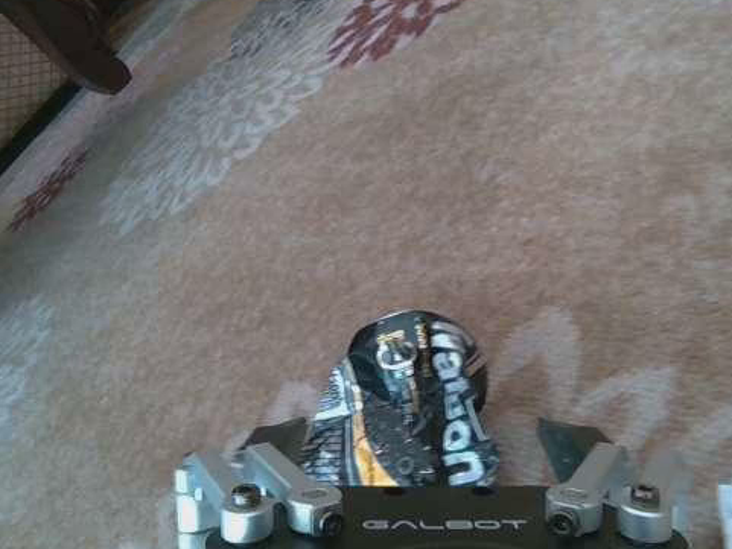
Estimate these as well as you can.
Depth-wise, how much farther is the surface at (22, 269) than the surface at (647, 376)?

About 64 cm.

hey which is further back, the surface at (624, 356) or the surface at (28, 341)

The surface at (28, 341).

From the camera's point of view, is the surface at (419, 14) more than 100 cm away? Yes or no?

No.

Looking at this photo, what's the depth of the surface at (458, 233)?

About 35 cm.

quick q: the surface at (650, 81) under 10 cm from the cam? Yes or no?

No.

